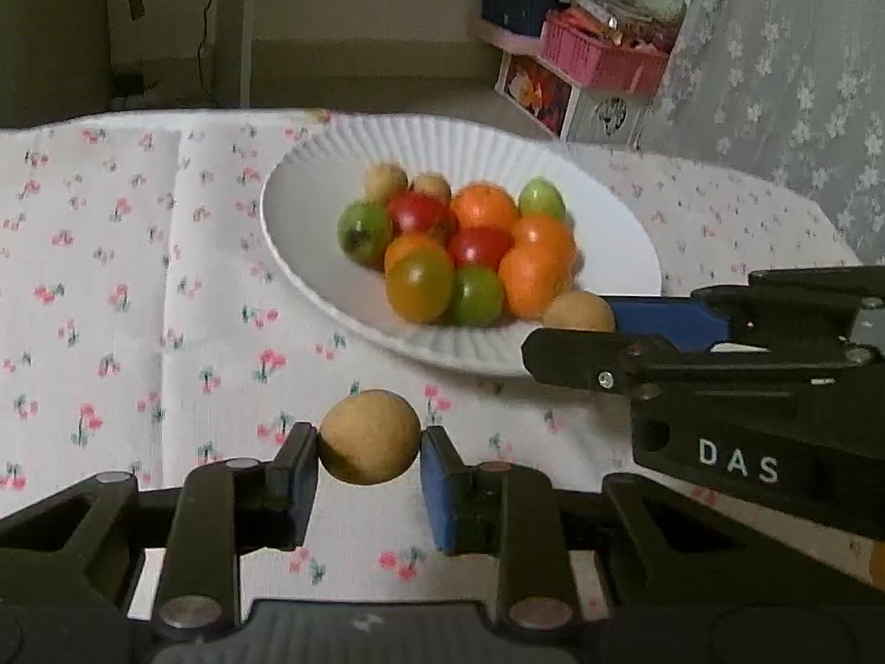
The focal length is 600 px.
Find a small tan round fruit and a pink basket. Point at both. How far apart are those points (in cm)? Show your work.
Small tan round fruit: pixel (369, 435), depth ≈ 14.5 cm
Pink basket: pixel (595, 64), depth ≈ 108.2 cm
Offset across the image ≈ 69.8 cm
Depth offset = 108.2 − 14.5 = 93.7 cm
Straight-line distance = √(offset across the image² + depth offset²) = √(69.8² + 93.7²) = 116.8 cm
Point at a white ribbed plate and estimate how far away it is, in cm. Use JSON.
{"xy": [316, 179], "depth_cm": 31.8}
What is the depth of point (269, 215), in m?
0.275
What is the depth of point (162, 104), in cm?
113.9
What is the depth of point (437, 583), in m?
0.199
